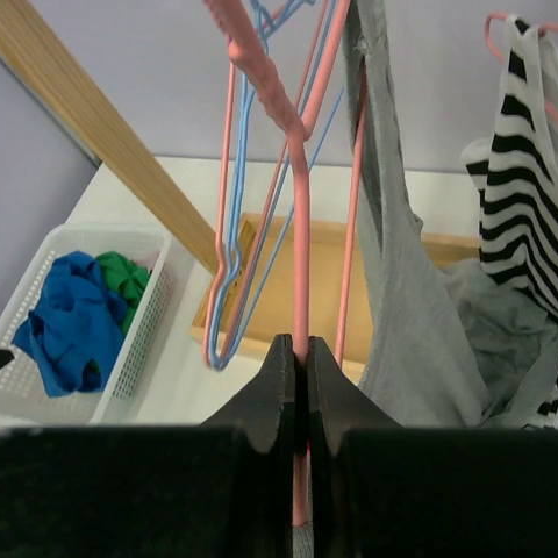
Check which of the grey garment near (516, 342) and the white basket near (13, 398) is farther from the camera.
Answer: the white basket
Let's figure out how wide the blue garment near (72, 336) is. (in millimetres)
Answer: roughly 135 millimetres
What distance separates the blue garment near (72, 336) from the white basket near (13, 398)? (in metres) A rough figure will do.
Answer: roughly 0.22 metres
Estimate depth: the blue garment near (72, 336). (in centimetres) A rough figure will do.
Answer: roughly 65 centimetres
